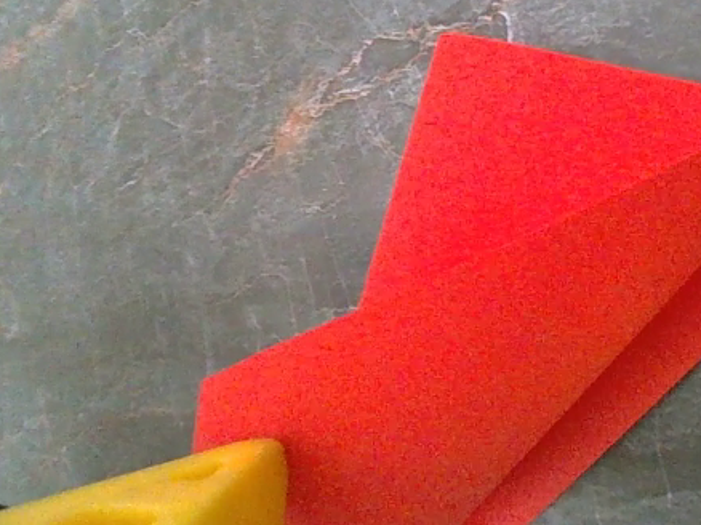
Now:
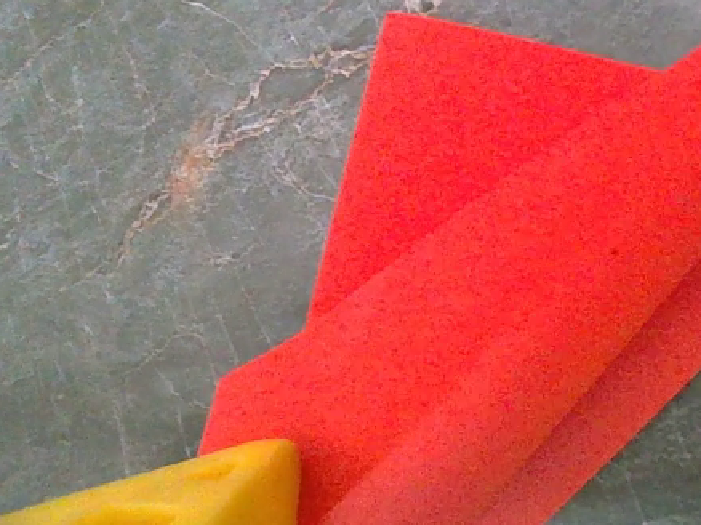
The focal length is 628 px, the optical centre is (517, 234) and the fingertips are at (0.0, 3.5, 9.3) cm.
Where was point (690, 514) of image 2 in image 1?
out of view
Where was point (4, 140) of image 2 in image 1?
[141, 89]
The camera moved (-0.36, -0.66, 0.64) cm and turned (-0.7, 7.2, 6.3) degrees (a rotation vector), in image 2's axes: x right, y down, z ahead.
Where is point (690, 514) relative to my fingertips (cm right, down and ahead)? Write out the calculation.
In image 1: out of view, so can't triangulate
Estimated depth ≈ 9.3 cm
Right of the camera = (x − centre x) × depth ÷ focal length = (690 − 517) × 9.3 ÷ 628 = 2.6 cm
Down from the camera = (y − centre y) × depth ÷ focal length = (514 − 234) × 9.3 ÷ 628 = 4.1 cm
Offset = (right, down, depth) − fingertips = (2.6, 4.1, 9.3) − (0.0, 3.5, 9.3) = (2.6, 0.6, 0.0) cm
Between the fingers? maybe
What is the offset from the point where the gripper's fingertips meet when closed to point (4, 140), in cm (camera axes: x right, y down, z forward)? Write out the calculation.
In image 1: (141, 89)
Lens distortion: small
Without the rotation = (141, 89) rotated by (0.7, -7.2, -6.3) degrees = (7, 118)
Shift in y = 118 − 140 = -22 px
Pixels from centre = 118 − 234 = -116 px
Depth = (focal length × move down − pixels from centre × move ahead) ÷ shift = (628 × (-0.66) − (-116) × 0.64) ÷ (-22) = (-414.48 − (-74.24)) ÷ (-22) = -340.24 ÷ (-22) = 15.5 cm
Right of the camera ≈ -12.8 cm
Down from the camera ≈ -2.4 cm
Offset = (right, down, depth) − fingertips = (-12.8, -2.4, 15.5) − (0.0, 3.5, 9.3) = (-12.8, -5.9, 6.2) cm
Between the fingers? no
